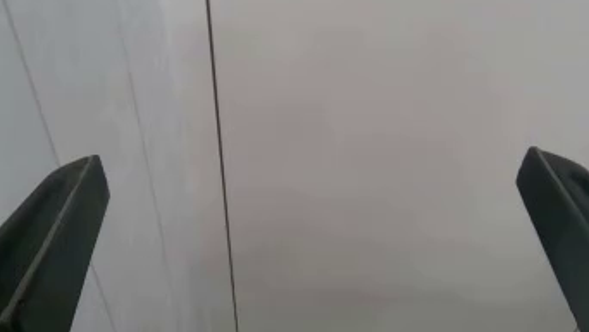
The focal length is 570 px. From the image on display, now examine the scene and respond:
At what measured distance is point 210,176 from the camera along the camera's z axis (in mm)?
638

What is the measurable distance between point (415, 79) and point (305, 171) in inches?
6.36

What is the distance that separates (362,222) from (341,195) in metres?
0.06

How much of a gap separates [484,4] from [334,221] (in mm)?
308

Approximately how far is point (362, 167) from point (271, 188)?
109mm

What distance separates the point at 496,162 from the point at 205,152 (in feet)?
1.08

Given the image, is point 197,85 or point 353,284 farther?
point 353,284

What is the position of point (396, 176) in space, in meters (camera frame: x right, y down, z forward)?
(0.118, 0.013, 0.660)

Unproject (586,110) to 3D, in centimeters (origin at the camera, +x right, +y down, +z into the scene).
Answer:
(30.9, -5.8, 60.9)

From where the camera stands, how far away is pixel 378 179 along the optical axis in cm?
66.4

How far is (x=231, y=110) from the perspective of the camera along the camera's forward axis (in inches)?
23.07

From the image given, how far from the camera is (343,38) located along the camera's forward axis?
54.0 cm

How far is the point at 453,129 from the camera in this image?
617mm

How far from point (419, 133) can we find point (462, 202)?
0.13 meters

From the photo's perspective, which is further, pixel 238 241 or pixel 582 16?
pixel 238 241

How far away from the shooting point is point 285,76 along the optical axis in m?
0.56

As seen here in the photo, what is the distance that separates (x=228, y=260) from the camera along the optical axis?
0.74 meters

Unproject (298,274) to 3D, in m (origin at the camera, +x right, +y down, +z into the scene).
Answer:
(0.005, 0.151, 0.772)

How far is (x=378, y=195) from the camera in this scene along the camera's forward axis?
67.8cm

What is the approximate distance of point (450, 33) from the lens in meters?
0.54

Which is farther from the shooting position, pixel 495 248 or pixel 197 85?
pixel 495 248
